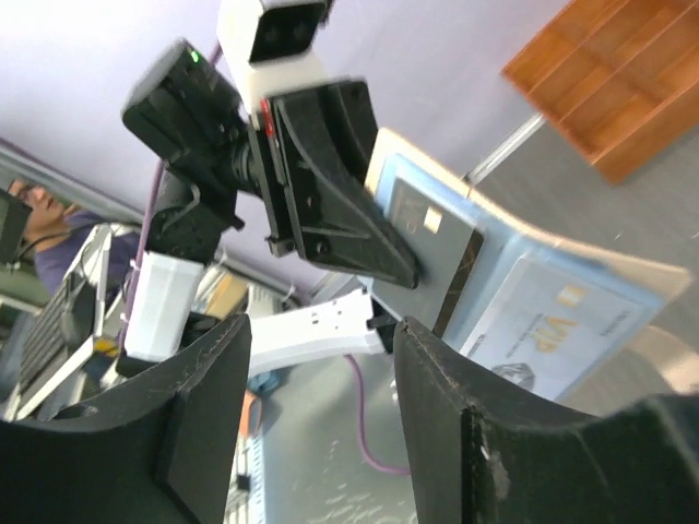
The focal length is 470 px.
Would a 0.061 m advance of the TCP along its approach vector fall short of the blue card at (548,323)? Yes or no?
no
How far should I advance the hand so its fingertips are level with the grey card at (427,246)?
0.076 m
How far do I shift left or right to line up with the grey card at (427,246)?
right 0.052 m
can u tell if the blue card at (548,323) is left or right of gripper
right
